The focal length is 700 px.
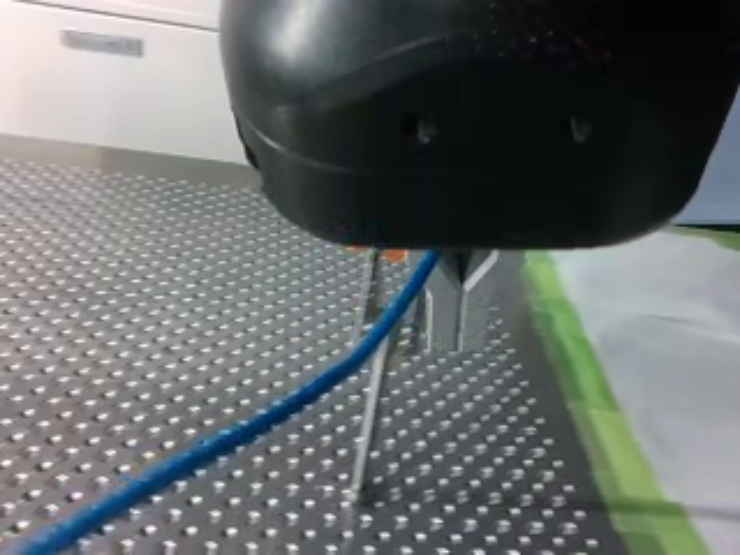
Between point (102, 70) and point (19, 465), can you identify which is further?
point (102, 70)

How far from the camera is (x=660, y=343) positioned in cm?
60.3

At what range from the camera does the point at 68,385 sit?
1.444 ft

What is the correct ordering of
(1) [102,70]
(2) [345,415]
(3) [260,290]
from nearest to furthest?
(2) [345,415]
(3) [260,290]
(1) [102,70]

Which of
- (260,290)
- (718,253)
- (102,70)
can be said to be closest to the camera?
(260,290)

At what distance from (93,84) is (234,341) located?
2.715ft

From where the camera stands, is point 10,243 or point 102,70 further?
point 102,70

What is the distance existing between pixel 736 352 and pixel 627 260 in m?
0.15

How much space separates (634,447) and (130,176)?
520mm

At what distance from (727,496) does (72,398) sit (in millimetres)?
416

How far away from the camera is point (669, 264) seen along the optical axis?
74.6 cm

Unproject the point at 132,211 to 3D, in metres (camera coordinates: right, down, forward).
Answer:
(-0.212, -0.059, 0.645)

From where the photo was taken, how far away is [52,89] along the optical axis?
3.817ft

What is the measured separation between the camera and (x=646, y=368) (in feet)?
1.84

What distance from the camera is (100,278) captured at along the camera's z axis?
0.55 metres

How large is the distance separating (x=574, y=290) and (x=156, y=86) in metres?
0.82

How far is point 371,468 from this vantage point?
41.5 centimetres

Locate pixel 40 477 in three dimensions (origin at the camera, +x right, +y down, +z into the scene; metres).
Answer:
(-0.173, 0.105, 0.377)

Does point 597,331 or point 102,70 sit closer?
point 597,331

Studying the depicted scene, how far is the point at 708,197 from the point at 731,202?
0.03m

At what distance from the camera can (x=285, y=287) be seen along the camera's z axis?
1.886 feet

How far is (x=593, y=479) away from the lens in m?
0.43

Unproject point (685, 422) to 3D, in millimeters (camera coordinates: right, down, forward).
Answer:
(234, 107, 509)
